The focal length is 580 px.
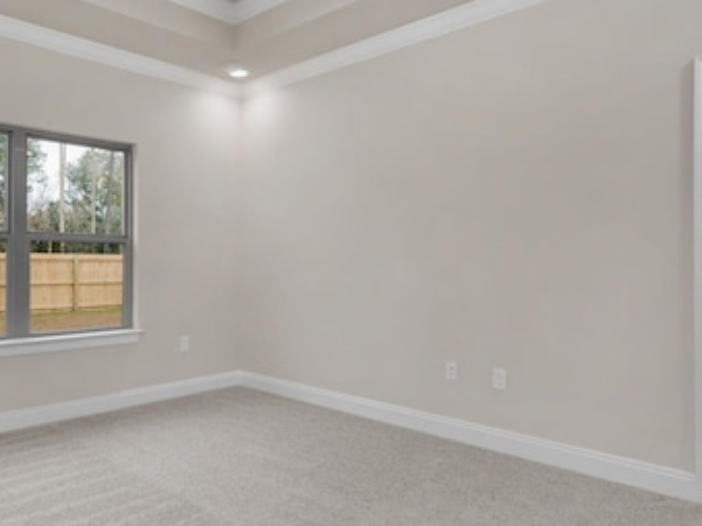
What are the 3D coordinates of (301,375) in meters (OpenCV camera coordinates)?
(-0.43, 0.90, 4.64)

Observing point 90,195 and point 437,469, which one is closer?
point 437,469

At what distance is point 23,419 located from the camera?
349 centimetres

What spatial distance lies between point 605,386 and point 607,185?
3.47 ft

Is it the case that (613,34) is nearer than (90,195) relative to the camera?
Yes

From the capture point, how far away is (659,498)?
3129 millimetres

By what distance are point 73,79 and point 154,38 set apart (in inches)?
25.4

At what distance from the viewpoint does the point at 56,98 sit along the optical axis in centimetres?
367

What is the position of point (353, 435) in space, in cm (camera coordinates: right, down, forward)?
(-2, 112, 381)

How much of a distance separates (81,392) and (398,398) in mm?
2236

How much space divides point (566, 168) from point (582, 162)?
3.4 inches

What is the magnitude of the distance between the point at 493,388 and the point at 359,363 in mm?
986

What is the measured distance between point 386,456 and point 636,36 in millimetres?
2590

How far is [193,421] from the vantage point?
389cm

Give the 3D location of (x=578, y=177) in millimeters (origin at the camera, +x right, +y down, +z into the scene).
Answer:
(1187, -468, 3439)

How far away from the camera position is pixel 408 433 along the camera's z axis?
3938mm

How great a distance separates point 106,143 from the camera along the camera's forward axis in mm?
4091

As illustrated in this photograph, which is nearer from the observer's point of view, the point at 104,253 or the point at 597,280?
the point at 597,280

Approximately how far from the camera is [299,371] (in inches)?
183

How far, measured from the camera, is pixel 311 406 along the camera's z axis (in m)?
4.46

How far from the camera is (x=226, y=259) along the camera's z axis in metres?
4.97
